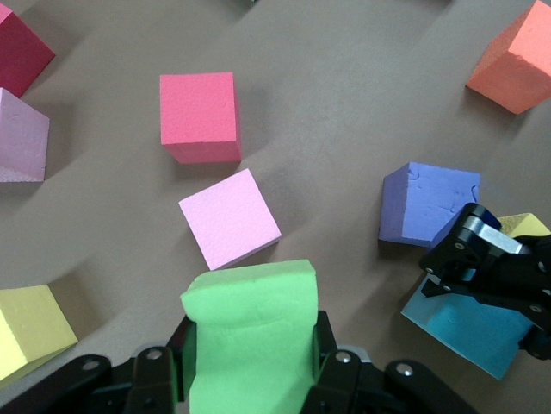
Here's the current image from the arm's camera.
Two claims: the yellow block at (35, 329) is to the left of the pale pink block at (230, 220), or the yellow block at (35, 329) is to the right of the pale pink block at (230, 220), from the camera's view. Which direction appears in the false claim: right or left?
Options: right | left
Answer: right
Suppose the robot spins its wrist half a turn around the camera's viewing axis. Would the purple block at (424, 196) then appear left or right of the cube at (511, 75)?
Options: right | left
Answer: right
If a divider were set up midway between the pale pink block at (230, 220) and the cube at (511, 75), which compartment would the cube at (511, 75) end up in, from the camera's view: right or left?
Options: right | left
Answer: right
If a robot told to pick up whichever of the yellow block at (35, 329) or the purple block at (424, 196) is on the left grabbed the wrong one, which did it grab?
Options: the yellow block | the purple block
Answer: the purple block
